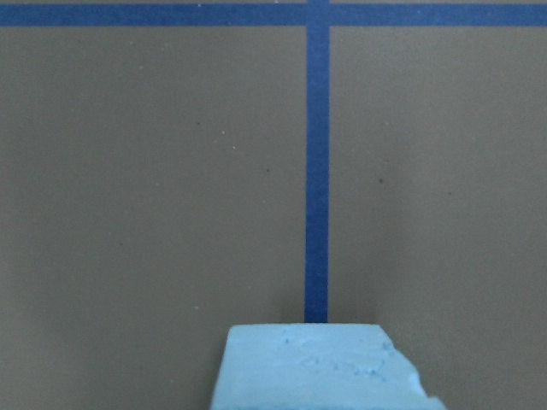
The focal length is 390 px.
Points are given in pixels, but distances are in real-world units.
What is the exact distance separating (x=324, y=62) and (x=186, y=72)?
60mm

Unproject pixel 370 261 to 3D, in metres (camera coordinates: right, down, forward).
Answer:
(0.042, 0.025, 0.169)

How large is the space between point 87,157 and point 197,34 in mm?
71

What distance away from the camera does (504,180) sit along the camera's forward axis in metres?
0.169

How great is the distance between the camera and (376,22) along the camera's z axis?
170 mm

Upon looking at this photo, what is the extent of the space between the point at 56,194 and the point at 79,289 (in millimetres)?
43

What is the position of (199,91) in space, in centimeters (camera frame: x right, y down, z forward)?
(-3.2, -4.8, 17.0)

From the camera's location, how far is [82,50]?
171 millimetres

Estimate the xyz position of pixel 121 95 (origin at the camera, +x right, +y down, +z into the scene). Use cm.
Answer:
(-6.6, -4.7, 17.1)

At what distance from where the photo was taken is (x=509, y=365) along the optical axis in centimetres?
16.9

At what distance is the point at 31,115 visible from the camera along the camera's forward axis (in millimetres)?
171

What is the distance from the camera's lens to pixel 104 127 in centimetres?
17.0

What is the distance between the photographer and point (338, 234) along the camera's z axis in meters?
0.170

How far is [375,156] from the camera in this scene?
17.0 cm

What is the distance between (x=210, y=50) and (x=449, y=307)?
0.495 feet

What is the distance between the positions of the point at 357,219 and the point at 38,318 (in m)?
0.145

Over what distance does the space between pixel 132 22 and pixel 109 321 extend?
13.0 centimetres

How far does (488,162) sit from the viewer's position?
16.9 centimetres
